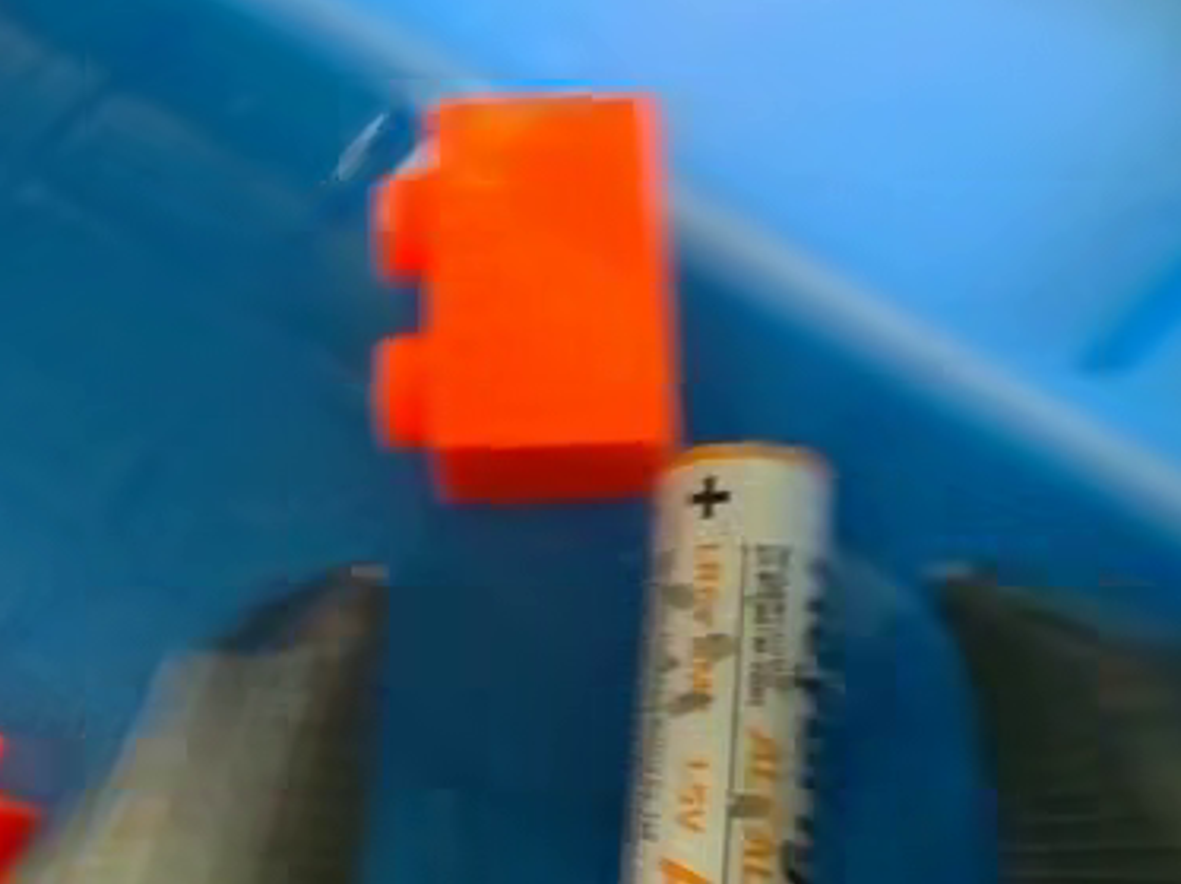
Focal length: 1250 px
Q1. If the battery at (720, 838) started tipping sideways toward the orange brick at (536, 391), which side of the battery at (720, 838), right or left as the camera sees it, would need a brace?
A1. left

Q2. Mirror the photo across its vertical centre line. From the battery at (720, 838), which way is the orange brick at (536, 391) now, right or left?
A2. right

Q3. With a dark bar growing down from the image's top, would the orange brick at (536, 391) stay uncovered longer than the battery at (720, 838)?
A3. no

